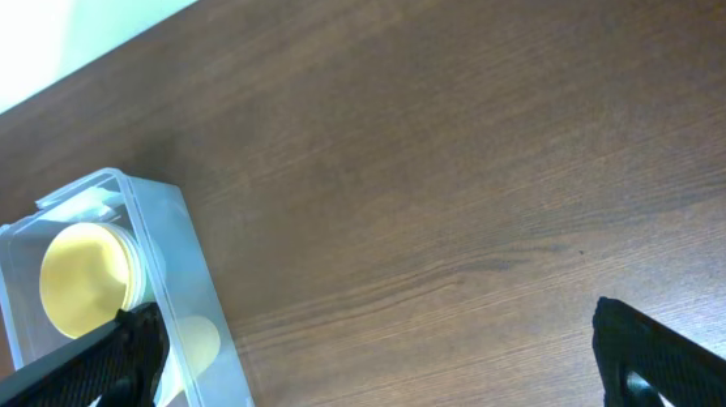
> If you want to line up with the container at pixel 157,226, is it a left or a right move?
left
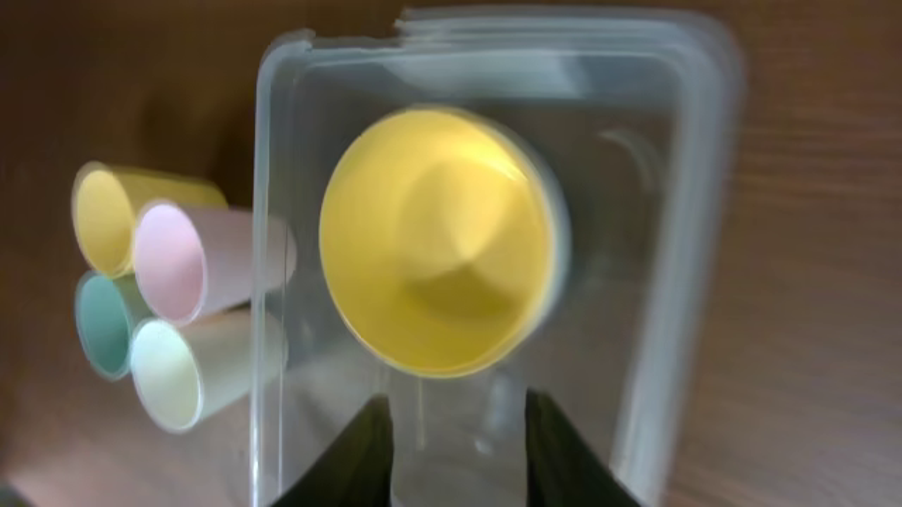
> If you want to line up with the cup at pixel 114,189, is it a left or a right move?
left
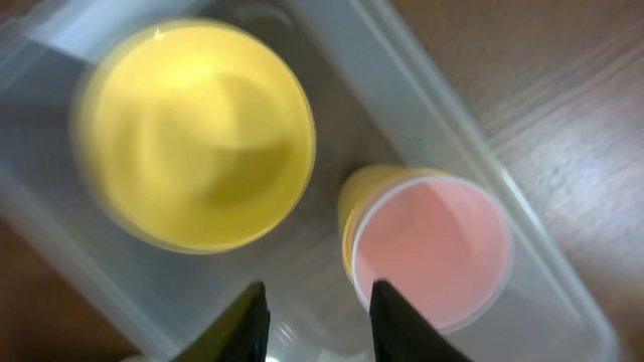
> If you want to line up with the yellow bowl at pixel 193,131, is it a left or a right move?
left
